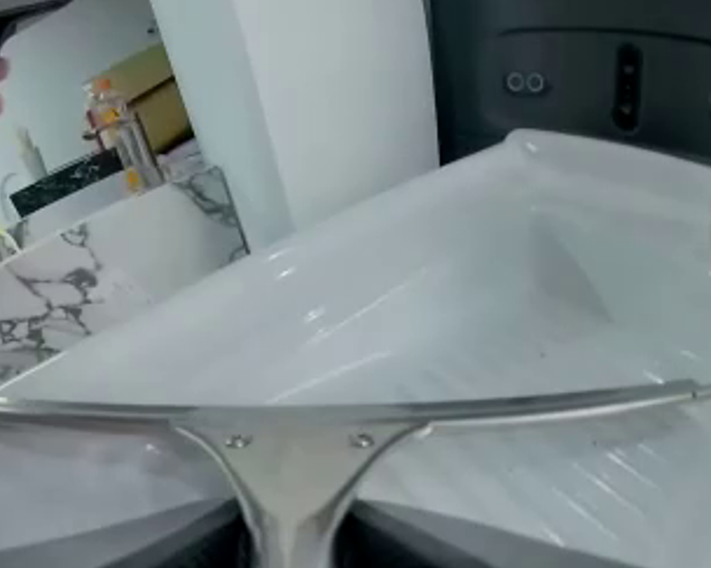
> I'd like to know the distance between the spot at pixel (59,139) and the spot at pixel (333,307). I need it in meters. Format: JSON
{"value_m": 3.729}
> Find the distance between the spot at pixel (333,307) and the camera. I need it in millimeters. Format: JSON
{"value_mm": 221}
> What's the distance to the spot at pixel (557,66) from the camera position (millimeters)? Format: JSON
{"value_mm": 348}
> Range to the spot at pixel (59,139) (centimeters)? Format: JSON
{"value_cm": 247.2}
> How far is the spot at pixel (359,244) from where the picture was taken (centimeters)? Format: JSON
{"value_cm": 22.1}
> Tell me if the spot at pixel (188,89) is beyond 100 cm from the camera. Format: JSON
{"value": false}
